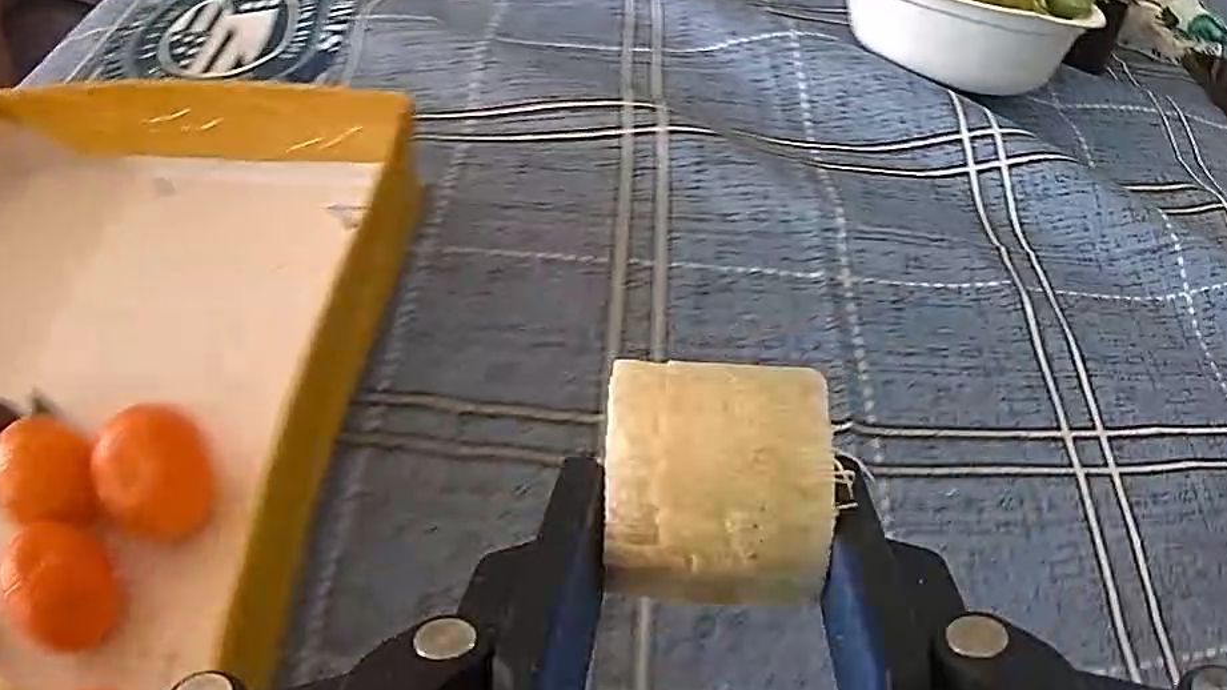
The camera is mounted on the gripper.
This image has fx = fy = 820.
Which direction, right or left, gets the blue plaid cloth at [1058, 304] over to the pale fruit chunk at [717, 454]?
Answer:
left
Measured against the yellow-walled tray at [96, 251], does the pale fruit chunk sit left or right in the frame?
Answer:
right
To get to the yellow-walled tray at [96, 251], which way along the depth axis does the pale fruit chunk move, closer to the camera or farther from it?
Answer:
farther
Is the pale fruit chunk supposed to come closer to the camera or go farther from the camera to get to the blue plaid cloth at [1058, 304]?
Answer:
farther
